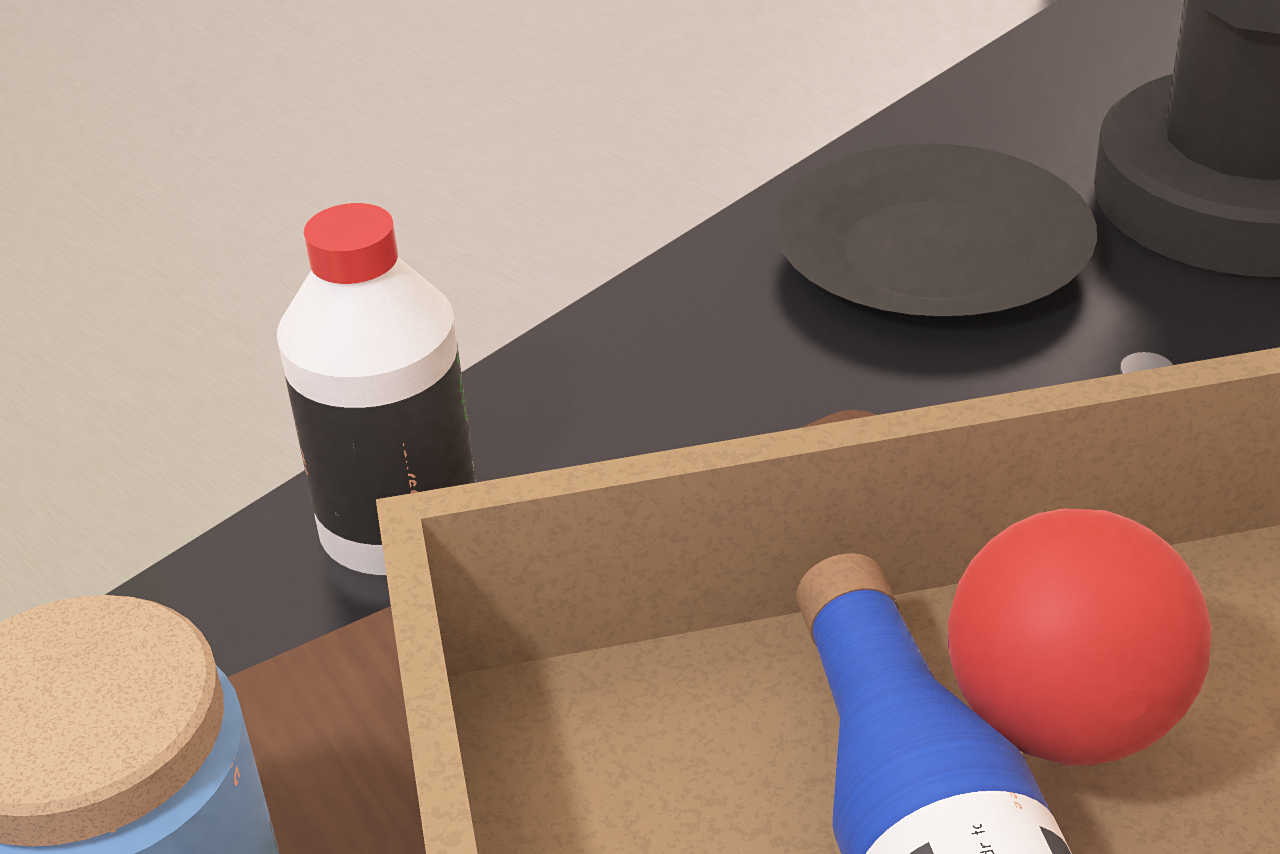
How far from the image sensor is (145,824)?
43.9cm

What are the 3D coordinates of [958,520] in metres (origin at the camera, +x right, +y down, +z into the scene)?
(0.110, 0.032, 0.629)

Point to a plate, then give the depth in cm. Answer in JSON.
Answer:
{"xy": [935, 229], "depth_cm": 82.6}

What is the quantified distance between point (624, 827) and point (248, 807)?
0.462ft

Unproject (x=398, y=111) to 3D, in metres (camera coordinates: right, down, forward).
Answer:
(-0.347, -0.454, 2.628)

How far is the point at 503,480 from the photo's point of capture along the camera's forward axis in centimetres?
59.2

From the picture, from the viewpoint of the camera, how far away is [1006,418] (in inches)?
23.81

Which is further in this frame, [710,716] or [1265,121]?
[1265,121]

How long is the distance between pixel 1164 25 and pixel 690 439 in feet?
1.396

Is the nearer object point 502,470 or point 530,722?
point 530,722

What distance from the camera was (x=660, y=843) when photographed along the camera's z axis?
0.565 m

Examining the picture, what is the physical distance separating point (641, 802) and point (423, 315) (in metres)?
0.179

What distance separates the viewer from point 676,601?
2.051ft

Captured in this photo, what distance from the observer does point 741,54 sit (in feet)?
8.906

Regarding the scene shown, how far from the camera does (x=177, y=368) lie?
216.4 centimetres

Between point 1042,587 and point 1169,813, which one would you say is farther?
point 1169,813

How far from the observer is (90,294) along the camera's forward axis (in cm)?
229.6

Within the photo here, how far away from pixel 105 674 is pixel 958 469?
11.48 inches
